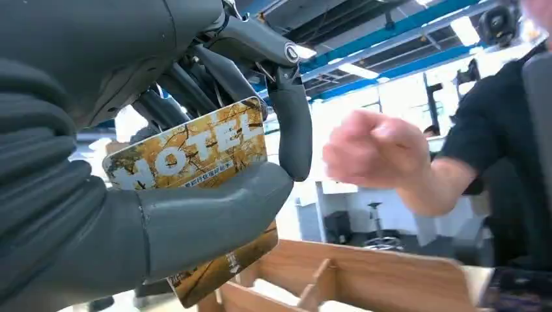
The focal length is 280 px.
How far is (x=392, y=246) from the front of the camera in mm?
2621

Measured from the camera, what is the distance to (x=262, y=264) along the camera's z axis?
0.29 metres

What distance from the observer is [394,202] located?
9.009 feet

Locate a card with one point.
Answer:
(188,153)
